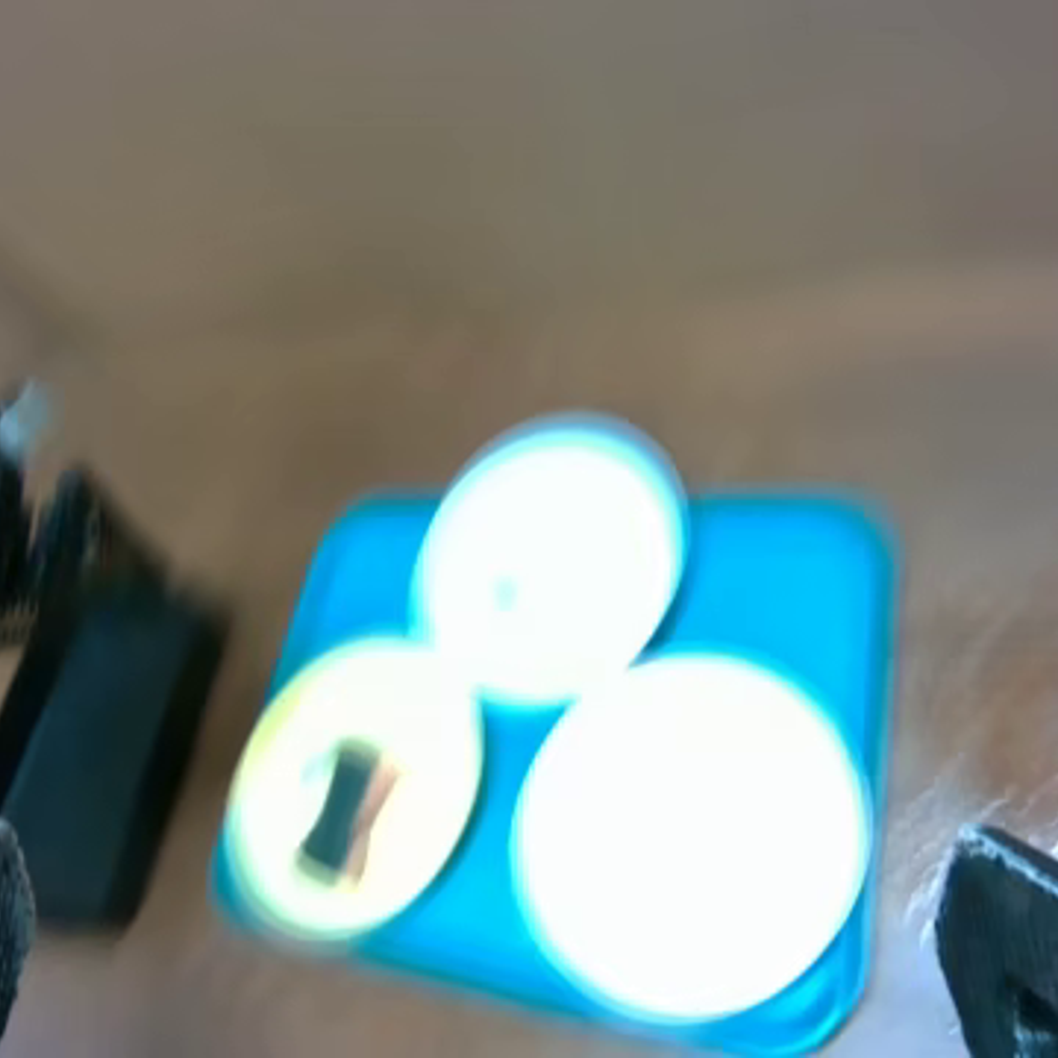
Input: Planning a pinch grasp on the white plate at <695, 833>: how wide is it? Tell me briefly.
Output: roughly 19.3 centimeters
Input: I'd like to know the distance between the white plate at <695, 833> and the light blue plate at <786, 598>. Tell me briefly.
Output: Close to 14.2 centimeters.
